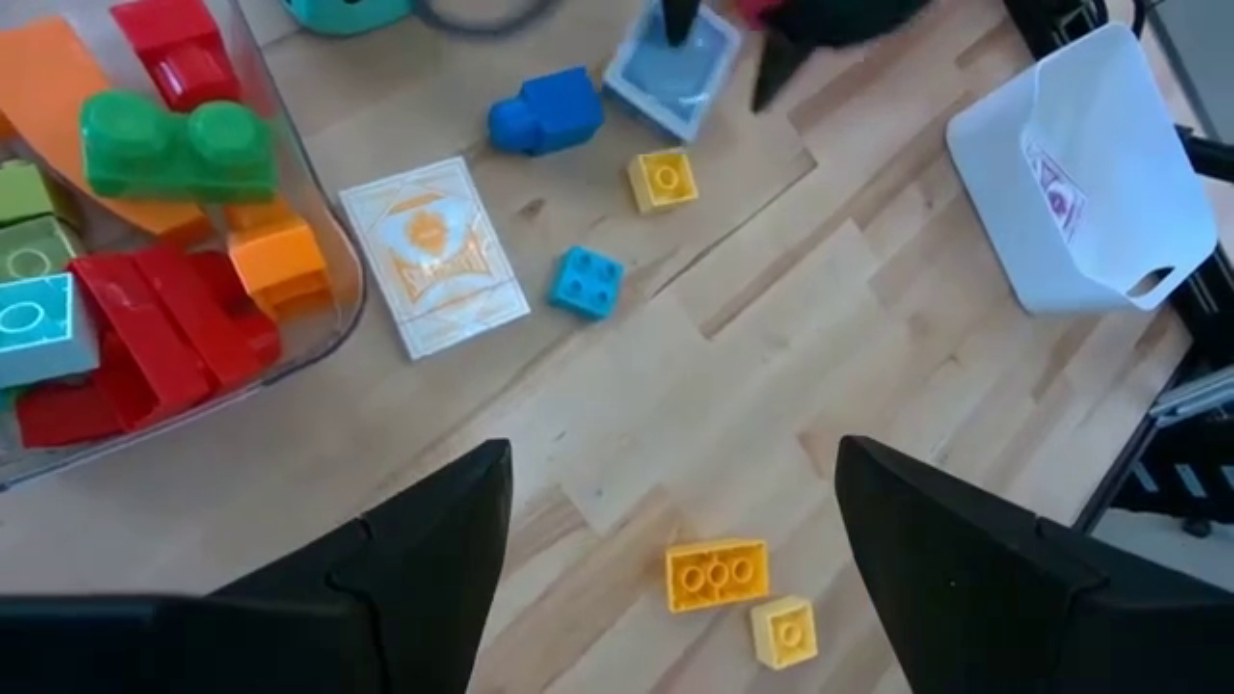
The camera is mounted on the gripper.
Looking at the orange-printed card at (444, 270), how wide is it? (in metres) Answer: Looks like 0.064 m.
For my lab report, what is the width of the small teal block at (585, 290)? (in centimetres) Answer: About 3.5 cm, judging by the image.
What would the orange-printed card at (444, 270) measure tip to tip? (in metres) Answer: It comes to about 0.091 m.
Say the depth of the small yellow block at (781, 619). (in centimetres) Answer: Looks like 37.5 cm.
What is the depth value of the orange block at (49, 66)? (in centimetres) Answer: 24.9 cm from the camera.
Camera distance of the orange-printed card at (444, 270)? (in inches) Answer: Maybe 12.5 in.
